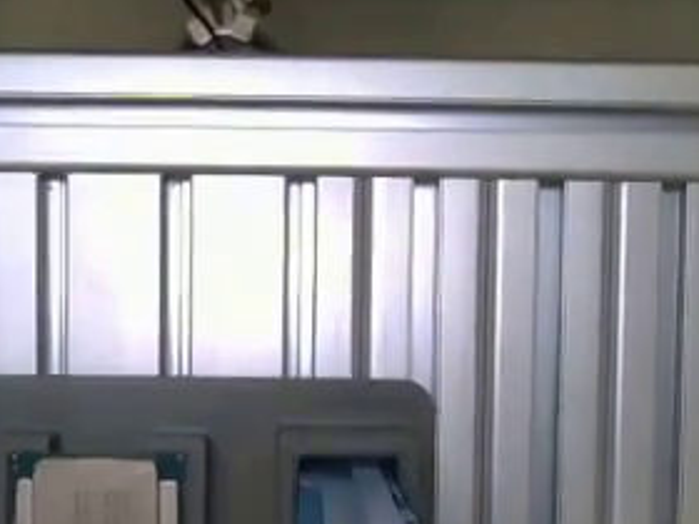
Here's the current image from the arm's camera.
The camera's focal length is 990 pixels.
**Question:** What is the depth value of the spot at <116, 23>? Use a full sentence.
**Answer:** Along the camera's viewing axis, the spot at <116, 23> is 1.145 m out.

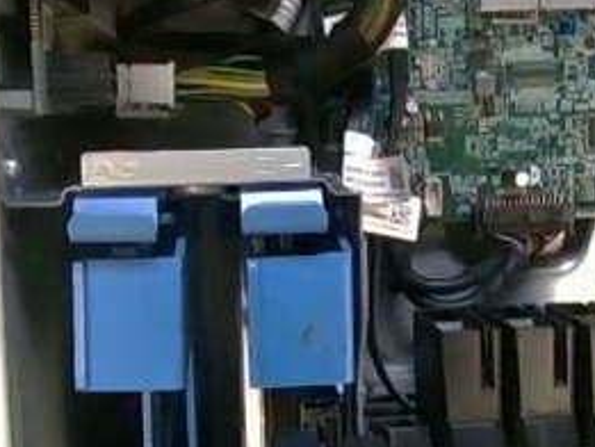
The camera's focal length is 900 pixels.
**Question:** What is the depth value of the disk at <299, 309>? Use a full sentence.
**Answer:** Along the camera's viewing axis, the disk at <299, 309> is 0.180 m out.

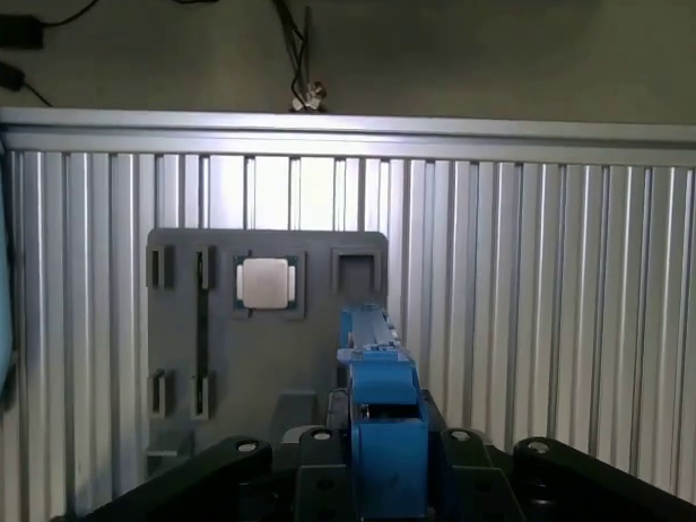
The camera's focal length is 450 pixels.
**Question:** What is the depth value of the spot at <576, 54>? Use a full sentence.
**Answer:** Along the camera's viewing axis, the spot at <576, 54> is 1.223 m out.

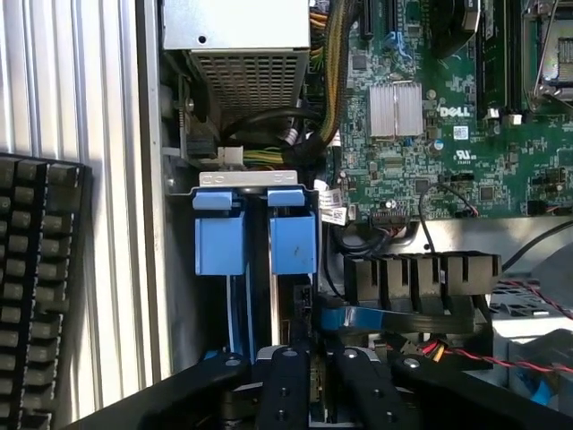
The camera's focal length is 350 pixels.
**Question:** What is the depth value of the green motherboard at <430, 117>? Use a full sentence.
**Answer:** Along the camera's viewing axis, the green motherboard at <430, 117> is 0.302 m out.

